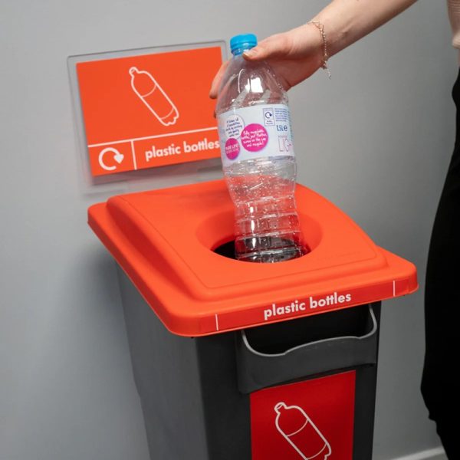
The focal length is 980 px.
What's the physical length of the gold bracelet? about 0.08 m
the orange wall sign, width about 0.19 m
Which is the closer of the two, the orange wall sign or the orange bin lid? the orange bin lid
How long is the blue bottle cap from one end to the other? about 0.04 m
